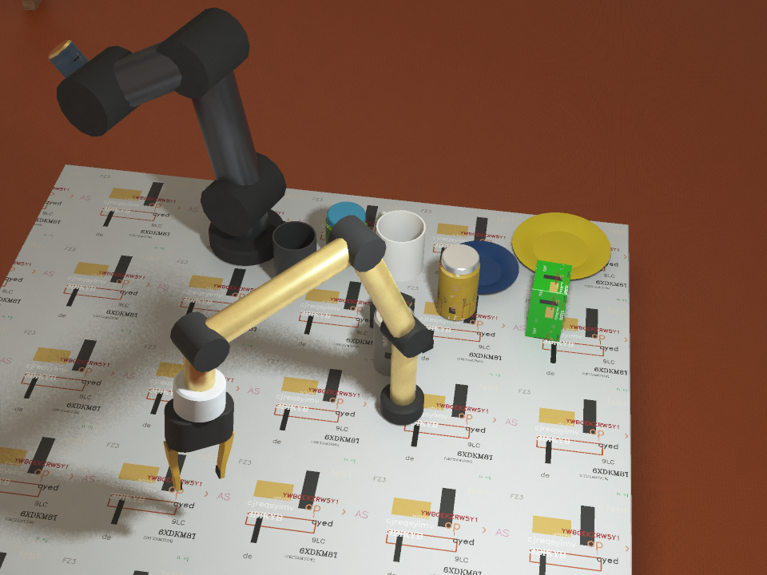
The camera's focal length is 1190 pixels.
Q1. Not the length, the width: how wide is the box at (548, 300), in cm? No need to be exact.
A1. 6 cm

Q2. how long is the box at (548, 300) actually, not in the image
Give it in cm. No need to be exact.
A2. 14 cm

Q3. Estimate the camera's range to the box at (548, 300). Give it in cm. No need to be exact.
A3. 200 cm

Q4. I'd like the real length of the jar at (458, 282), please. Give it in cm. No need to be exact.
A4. 14 cm

